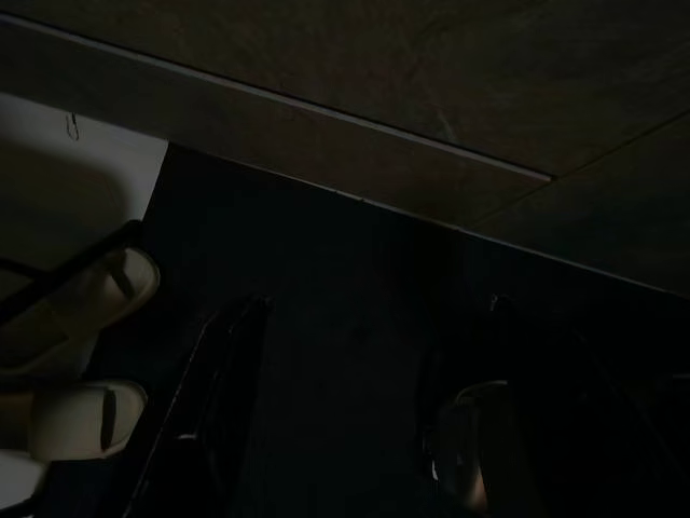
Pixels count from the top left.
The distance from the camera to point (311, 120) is 42.5 centimetres.
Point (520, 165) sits 38.5 centimetres from the camera.
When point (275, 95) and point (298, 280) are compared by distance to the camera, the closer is point (275, 95).
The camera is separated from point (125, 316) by 64.1 centimetres.
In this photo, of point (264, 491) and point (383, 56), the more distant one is point (264, 491).
